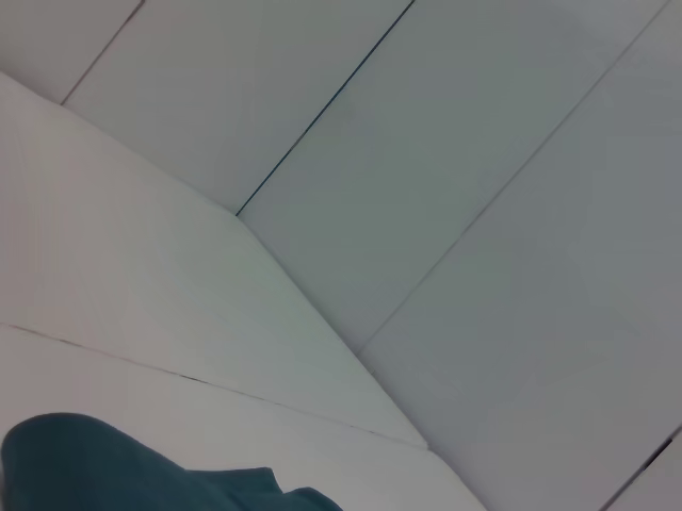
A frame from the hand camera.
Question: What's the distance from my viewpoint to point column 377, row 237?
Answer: approximately 40.7 inches

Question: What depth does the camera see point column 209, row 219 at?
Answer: approximately 39.6 inches

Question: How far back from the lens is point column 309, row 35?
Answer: approximately 42.1 inches

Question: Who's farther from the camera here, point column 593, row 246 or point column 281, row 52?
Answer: point column 281, row 52

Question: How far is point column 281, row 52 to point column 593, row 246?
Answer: approximately 22.4 inches

